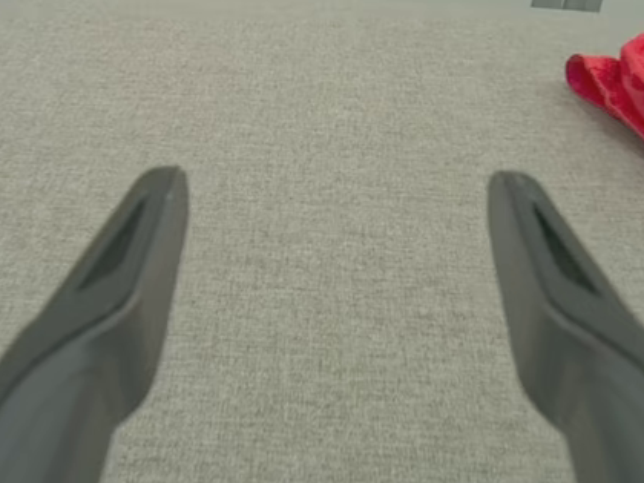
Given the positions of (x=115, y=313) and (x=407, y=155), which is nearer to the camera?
(x=115, y=313)

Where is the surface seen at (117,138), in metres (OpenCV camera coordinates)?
(-0.088, -0.045, 0.318)

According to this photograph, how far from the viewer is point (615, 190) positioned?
308 mm

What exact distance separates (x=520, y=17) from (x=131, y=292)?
42.6 cm

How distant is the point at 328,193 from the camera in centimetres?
29.6

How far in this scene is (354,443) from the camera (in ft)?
0.724

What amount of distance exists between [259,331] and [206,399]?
1.13 inches

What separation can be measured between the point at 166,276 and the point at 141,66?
0.301 metres

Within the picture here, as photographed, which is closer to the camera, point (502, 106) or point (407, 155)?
point (407, 155)

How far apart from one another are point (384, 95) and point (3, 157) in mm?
174

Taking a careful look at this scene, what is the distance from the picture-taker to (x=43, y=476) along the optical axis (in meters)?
0.069

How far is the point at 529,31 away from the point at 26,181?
0.981ft

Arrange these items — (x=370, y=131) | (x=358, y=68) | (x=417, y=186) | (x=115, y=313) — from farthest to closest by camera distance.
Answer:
(x=358, y=68), (x=370, y=131), (x=417, y=186), (x=115, y=313)

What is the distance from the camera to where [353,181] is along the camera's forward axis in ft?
0.994

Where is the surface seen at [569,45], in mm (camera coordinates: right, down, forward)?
(144, -114, 423)

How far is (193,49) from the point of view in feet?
1.267

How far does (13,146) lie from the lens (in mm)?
314

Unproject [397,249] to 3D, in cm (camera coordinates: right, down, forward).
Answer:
(2.8, 0.2, 27.4)

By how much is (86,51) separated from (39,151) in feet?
0.316

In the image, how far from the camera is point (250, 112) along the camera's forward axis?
1.106 feet

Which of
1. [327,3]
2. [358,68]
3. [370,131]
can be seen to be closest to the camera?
[370,131]

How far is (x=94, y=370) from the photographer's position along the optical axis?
7.8 cm

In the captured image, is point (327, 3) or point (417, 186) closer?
point (417, 186)
